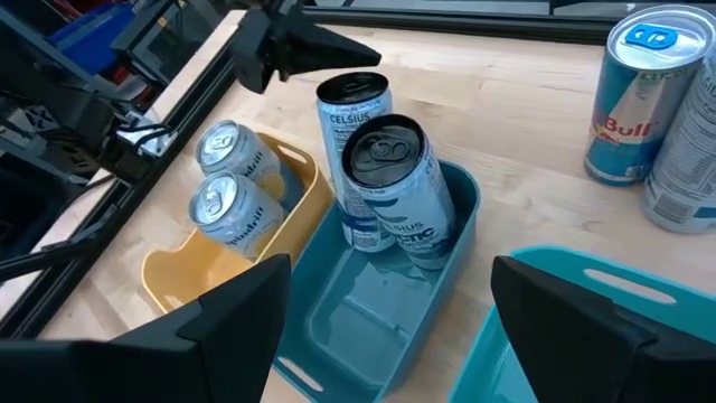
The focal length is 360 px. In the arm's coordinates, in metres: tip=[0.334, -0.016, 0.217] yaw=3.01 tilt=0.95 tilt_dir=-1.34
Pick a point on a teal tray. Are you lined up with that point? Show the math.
Teal tray: pixel (366, 300)
Where the gripper would land if lowered straight down: (492, 345)
Gap right in the image ≈ -0.114 m
Gap up in the image ≈ 0.051 m
Image right, in the arm's axes = (cos(yaw), sin(yaw)) = (cos(3.01), sin(3.01)) = (-0.991, 0.131)
Image up, in the arm's axes = (-sin(yaw), cos(yaw)) = (-0.131, -0.991)
Move = gap right * image right + gap up * image up = -0.114 * (-0.991, 0.131) + 0.051 * (-0.131, -0.991) = (0.106, -0.065) m
New position = tip + move = (0.334, -0.016) + (0.106, -0.065) = (0.440, -0.081) m
Distance to move = sqrt(0.106^2 + (-0.065)^2) = 0.124 m
Lined up (within 0.02 m)? 0.124 >= 0.02, so no
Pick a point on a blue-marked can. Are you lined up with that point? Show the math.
Blue-marked can: pixel (354, 94)
Where the gripper would land if lowered straight down: (492, 345)
Gap right in the image ≈ -0.052 m
Gap up in the image ≈ 0.158 m
Image right, in the arm's axes = (cos(yaw), sin(yaw)) = (cos(3.01), sin(3.01)) = (-0.991, 0.131)
Image up, in the arm's axes = (-sin(yaw), cos(yaw)) = (-0.131, -0.991)
Move = gap right * image right + gap up * image up = -0.052 * (-0.991, 0.131) + 0.158 * (-0.131, -0.991) = (0.031, -0.163) m
New position = tip + move = (0.334, -0.016) + (0.031, -0.163) = (0.365, -0.179) m
Distance to move = sqrt(0.031^2 + (-0.163)^2) = 0.166 m
Lined up (within 0.02 m)? 0.166 >= 0.02, so no
